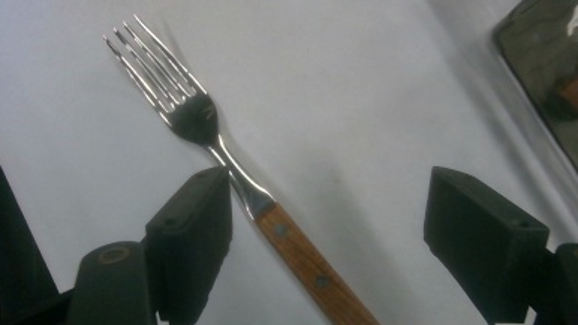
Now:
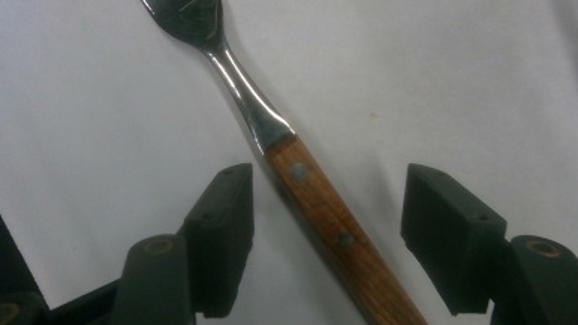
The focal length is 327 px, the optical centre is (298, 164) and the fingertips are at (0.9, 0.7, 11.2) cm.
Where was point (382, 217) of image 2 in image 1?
[353, 261]
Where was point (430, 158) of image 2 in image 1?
[386, 208]
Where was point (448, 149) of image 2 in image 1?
[399, 200]
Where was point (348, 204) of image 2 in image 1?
[321, 252]
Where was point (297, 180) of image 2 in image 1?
[280, 237]
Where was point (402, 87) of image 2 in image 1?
[357, 157]
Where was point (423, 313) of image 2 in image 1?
out of view
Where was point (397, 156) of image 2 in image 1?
[359, 211]
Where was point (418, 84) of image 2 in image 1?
[369, 153]
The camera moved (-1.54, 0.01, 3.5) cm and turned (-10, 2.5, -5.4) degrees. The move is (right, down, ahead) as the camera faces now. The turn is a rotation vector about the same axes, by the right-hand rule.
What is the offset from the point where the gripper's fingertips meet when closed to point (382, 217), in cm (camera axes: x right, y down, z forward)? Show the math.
In image 1: (353, 261)
Lens distortion: small
With the camera's turn undone = (353, 261) rotated by (10, -2.5, 5.4) degrees = (330, 205)
Parallax in x = 330 − 382 = -52 px
Pixels from centre = 330 − 298 = 32 px
Depth = (focal length × move right − pixels from centre × move ahead) / parallax = (327 × (-1.54) − 32 × 3.5) / (-52) = (-503.58 − 112) / (-52) = -615.58 / (-52) = 11.8 cm
Right of the camera = (x − centre x) × depth / focal length = (382 − 298) × 11.8 / 327 = 3.0 cm
Down from the camera = (y − centre y) × depth / focal length = (217 − 164) × 11.8 / 327 = 1.9 cm
Offset = (right, down, depth) − fingertips = (3.0, 1.9, 11.8) − (0.9, 0.7, 11.2) = (2.1, 1.2, 0.6) cm
Is that point where the fingertips would close? maybe
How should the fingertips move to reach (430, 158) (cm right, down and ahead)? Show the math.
In image 1: (386, 208)
Lens distortion: small
With the camera's turn undone = (386, 208) rotated by (10, -2.5, 5.4) degrees = (368, 158)
Parallax in x = 368 − 430 = -62 px
Pixels from centre = 368 − 298 = 70 px
Depth = (focal length × move right − pixels from centre × move ahead) / parallax = (327 × (-1.54) − 70 × 3.5) / (-62) = (-503.58 − 245) / (-62) = -748.58 / (-62) = 12.1 cm
Right of the camera = (x − centre x) × depth / focal length = (430 − 298) × 12.1 / 327 = 4.9 cm
Down from the camera = (y − centre y) × depth / focal length = (158 − 164) × 12.1 / 327 = -0.2 cm
Offset = (right, down, depth) − fingertips = (4.9, -0.2, 12.1) − (0.9, 0.7, 11.2) = (4.0, -0.9, 0.9) cm
Is that point where the fingertips would close? maybe
